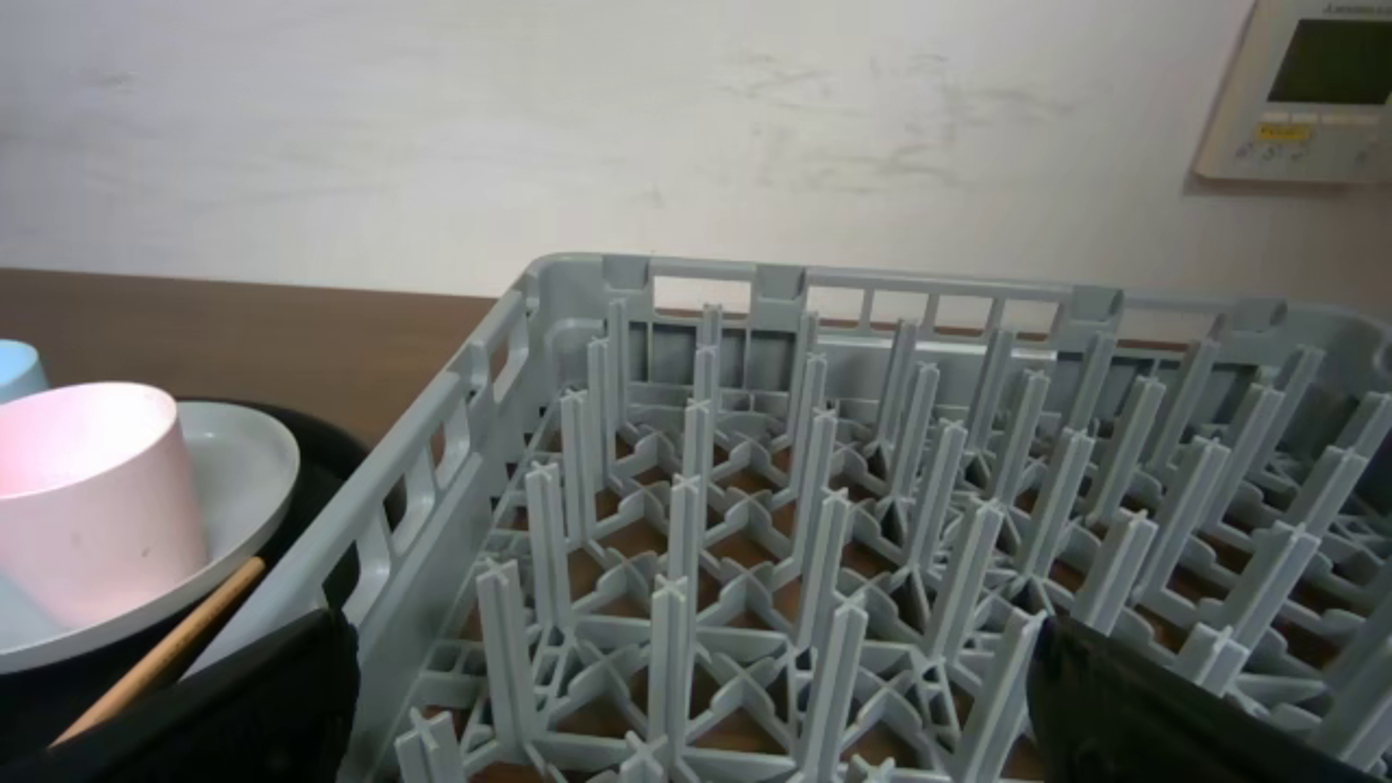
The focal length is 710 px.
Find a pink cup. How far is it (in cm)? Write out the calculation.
Location: (103, 544)
Edges: (72, 388), (114, 617)
Size in pixels = sqrt((114 - 72)**2 + (617 - 388)**2) = 233 px
Real size ~ 9.8 cm
Depth = focal length * real size / size in pixels = 710 * 9.8 / 233 = 29.9 cm
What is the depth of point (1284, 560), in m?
0.279
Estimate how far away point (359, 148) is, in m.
0.586
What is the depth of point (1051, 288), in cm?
41.9
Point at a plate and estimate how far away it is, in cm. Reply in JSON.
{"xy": [244, 449], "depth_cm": 39.8}
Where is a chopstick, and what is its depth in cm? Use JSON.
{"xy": [162, 655], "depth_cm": 27.5}
